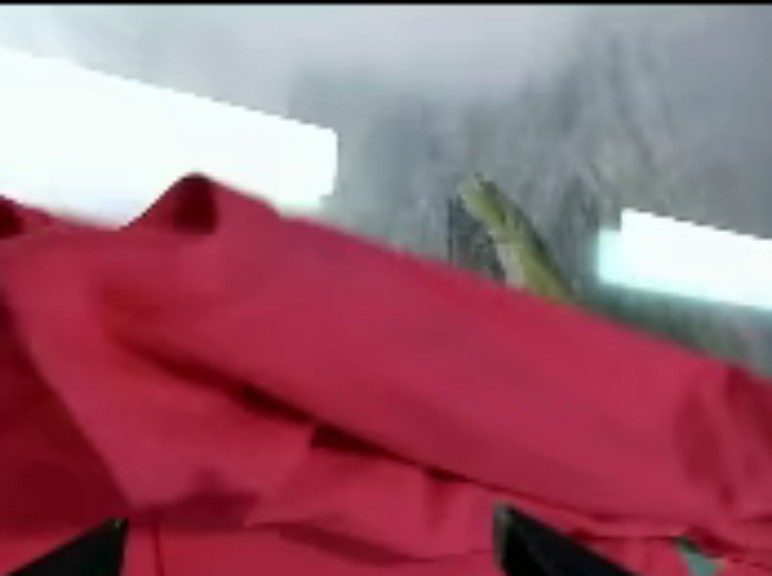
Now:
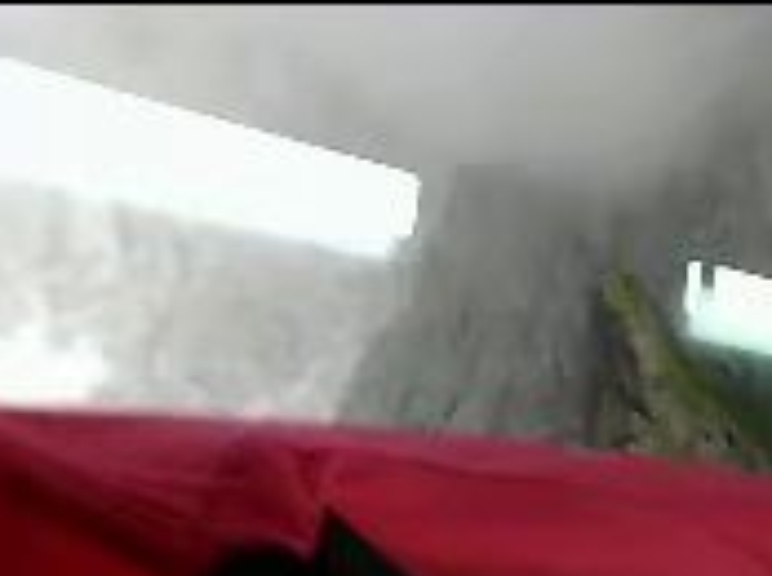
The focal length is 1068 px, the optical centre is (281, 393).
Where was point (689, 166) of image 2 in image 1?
[564, 68]
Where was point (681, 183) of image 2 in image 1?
[555, 86]
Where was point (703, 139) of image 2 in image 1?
[578, 40]
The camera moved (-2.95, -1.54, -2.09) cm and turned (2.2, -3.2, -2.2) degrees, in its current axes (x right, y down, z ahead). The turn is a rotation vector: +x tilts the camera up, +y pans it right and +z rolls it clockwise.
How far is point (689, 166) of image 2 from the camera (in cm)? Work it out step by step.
Same point in image 1: (564, 68)
Lens distortion: small
Corrected for the turn = (564, 68) rotated by (-2.2, 3.2, 2.2) degrees = (637, 120)
Parallax in x = 637 - 689 = -52 px
Pixels from centre = 637 - 281 = 356 px
Depth = (focal length * move right - pixels from centre * move ahead) / parallax = (1068 * (-2.95) - 356 * (-2.09)) / (-52) = (-3150.6 - (-744.04)) / (-52) = -2406.56 / (-52) = 46.3 cm
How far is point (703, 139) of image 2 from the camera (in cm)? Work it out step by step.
Same point in image 1: (578, 40)
Lens distortion: small
Corrected for the turn = (578, 40) rotated by (-2.2, 3.2, 2.2) degrees = (652, 92)
Parallax in x = 652 - 703 = -51 px
Pixels from centre = 652 - 281 = 371 px
Depth = (focal length * move right - pixels from centre * move ahead) / parallax = (1068 * (-2.95) - 371 * (-2.09)) / (-51) = (-3150.6 - (-775.39)) / (-51) = -2375.21 / (-51) = 46.6 cm
